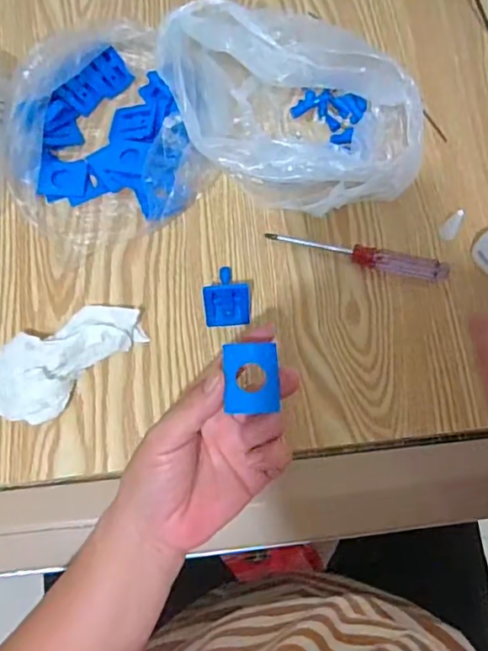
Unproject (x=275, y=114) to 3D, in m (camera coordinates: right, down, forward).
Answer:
(0.029, -0.192, 0.515)

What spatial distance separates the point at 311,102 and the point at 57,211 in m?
0.250

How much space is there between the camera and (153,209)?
472 millimetres

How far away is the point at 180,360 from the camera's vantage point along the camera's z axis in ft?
1.459

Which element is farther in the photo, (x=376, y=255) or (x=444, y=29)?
(x=444, y=29)

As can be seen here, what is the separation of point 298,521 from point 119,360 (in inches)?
7.83

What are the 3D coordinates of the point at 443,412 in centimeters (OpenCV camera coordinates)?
(15.5, 6.7, 43.0)

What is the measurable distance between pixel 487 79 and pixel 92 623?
0.557 meters

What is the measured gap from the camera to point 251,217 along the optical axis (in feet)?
1.595

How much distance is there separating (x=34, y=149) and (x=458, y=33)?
0.418 m

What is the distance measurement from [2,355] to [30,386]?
36mm

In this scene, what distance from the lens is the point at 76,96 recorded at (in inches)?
20.17

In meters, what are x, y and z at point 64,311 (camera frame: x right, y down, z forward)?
(-0.145, -0.011, 0.458)

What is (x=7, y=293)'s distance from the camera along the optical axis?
1.516ft

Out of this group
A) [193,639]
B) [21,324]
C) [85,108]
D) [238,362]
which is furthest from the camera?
[85,108]

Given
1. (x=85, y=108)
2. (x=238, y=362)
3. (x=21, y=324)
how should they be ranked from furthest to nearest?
(x=85, y=108) → (x=21, y=324) → (x=238, y=362)

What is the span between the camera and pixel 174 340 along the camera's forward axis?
0.449 m

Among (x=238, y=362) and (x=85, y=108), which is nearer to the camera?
(x=238, y=362)

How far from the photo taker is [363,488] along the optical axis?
18.39 inches

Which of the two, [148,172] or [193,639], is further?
[148,172]

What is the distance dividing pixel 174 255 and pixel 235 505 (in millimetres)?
218

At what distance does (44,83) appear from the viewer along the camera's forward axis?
0.472 m

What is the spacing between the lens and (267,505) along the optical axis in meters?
0.461
